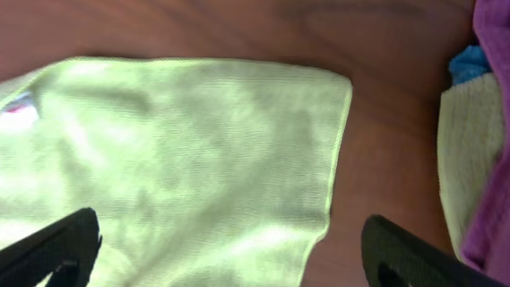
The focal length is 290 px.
<question>Current distance from fingertips to the purple textured cloth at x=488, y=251? I need it in meters. Format: JSON</question>
<answer>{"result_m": 0.209}</answer>
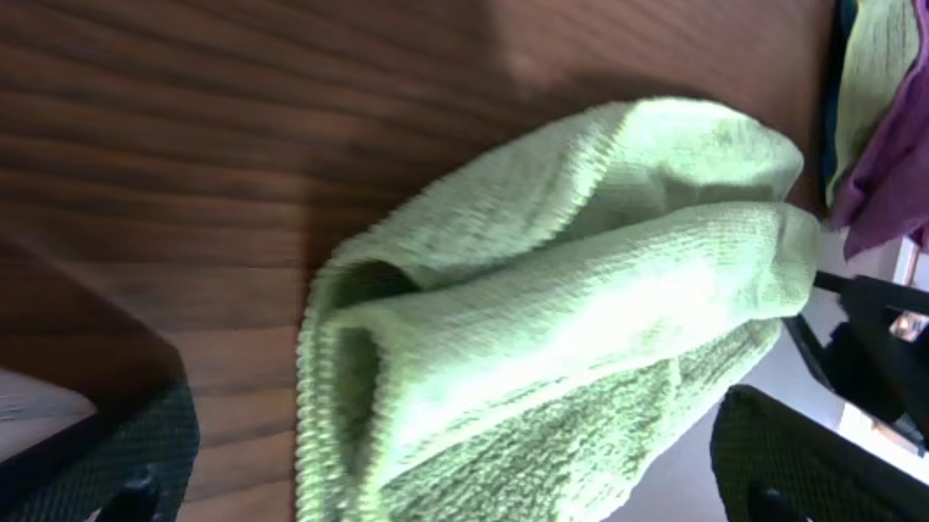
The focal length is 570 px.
<question>Current distance from fingertips to the purple cloth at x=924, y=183? I need it in meters. Format: JSON</question>
<answer>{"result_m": 0.403}</answer>
